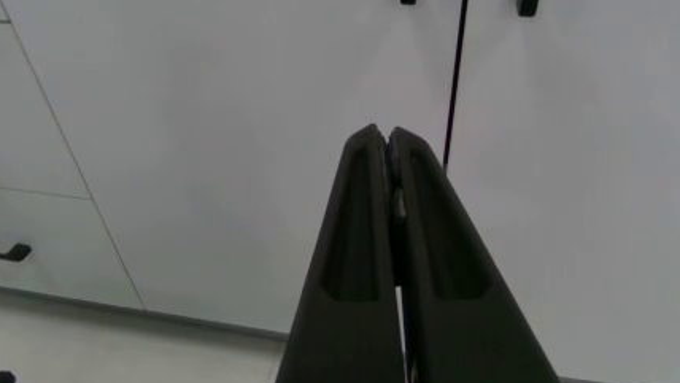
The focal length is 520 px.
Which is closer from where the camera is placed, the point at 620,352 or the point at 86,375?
the point at 620,352

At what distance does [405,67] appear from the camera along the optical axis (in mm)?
386

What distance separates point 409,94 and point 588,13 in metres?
0.14

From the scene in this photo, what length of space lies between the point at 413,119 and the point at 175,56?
204mm

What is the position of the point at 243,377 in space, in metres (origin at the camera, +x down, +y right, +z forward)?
(0.262, -0.135, 0.752)

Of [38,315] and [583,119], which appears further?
[38,315]

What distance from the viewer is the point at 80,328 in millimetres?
821

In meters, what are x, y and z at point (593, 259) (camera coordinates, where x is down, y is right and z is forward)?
(0.063, 0.233, 0.476)

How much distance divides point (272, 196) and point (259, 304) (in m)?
0.19

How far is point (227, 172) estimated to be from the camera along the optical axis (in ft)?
1.66

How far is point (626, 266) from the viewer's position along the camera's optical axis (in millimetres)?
474

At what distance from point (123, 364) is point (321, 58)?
0.60 m

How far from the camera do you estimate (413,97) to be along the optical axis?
0.40m

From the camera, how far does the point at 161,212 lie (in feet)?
1.88

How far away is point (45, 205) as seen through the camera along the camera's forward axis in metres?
0.62

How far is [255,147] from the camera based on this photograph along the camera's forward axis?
1.561ft

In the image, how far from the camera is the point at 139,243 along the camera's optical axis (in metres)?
0.62

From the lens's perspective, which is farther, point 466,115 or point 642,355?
point 642,355

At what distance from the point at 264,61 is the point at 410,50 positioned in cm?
11.7

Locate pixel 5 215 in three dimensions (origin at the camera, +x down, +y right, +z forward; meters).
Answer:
(0.029, -0.413, 0.652)

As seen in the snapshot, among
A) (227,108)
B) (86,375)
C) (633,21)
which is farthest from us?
(86,375)

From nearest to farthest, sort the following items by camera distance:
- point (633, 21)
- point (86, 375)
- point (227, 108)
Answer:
point (633, 21) < point (227, 108) < point (86, 375)

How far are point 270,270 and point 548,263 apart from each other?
297 mm
